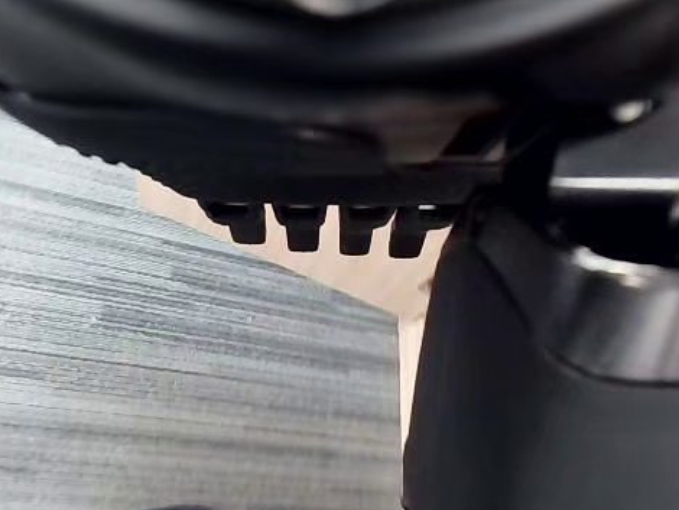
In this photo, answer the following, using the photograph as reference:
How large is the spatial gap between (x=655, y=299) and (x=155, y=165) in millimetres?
58

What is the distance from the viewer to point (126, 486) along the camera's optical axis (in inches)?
18.34

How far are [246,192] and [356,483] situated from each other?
59.1 cm

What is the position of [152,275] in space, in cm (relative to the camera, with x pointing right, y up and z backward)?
(-25.7, -2.8, -59.0)

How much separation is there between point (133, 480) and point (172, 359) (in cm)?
14.7

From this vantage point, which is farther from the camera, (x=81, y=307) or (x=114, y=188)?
(x=114, y=188)

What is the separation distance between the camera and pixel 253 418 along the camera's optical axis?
551 mm

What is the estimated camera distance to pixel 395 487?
579 millimetres

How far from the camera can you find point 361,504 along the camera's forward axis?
55.1 centimetres

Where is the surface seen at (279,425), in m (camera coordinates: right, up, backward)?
(-0.081, -0.229, -0.560)

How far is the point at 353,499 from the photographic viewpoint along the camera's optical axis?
552 millimetres

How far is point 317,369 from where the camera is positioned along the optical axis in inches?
24.25

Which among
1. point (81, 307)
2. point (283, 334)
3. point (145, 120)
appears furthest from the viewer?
point (283, 334)

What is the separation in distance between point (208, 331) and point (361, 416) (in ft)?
0.820

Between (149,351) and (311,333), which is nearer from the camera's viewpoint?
(149,351)

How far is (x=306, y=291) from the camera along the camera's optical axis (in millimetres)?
669

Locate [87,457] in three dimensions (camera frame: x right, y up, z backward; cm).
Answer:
(-28.6, -22.9, -46.6)

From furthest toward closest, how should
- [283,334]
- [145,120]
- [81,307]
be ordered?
[283,334] → [81,307] → [145,120]

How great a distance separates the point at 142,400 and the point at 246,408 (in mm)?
128

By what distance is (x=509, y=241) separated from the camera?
0.160ft

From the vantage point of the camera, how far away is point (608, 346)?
1.54 inches

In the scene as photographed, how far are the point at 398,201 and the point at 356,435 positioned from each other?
0.590 meters

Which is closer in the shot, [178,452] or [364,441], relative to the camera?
[178,452]
